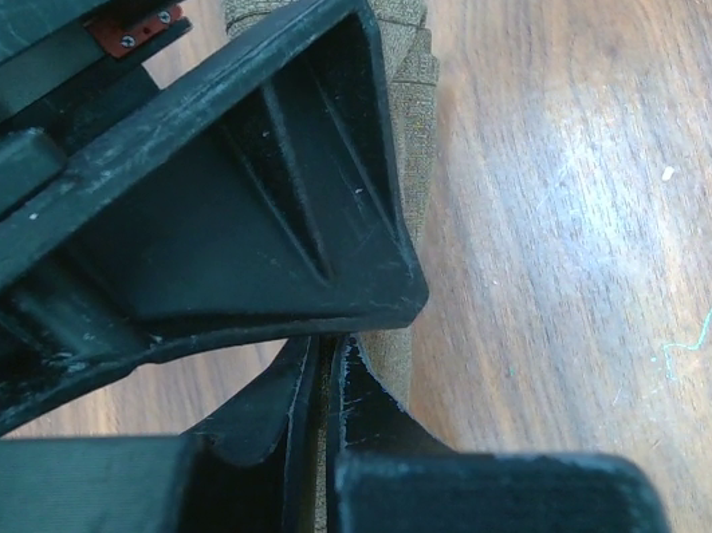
[INFO] deeper of the surface at x=402, y=387 and the surface at x=152, y=338: surface at x=402, y=387
[INFO] the surface at x=549, y=342 depth from viewpoint (cm): 21
[INFO] distance from camera to the surface at x=700, y=520 (cm): 20
[INFO] the surface at x=633, y=177 depth (from camera) (cm): 20
[INFO] depth reading for the surface at x=532, y=20 (cm): 21
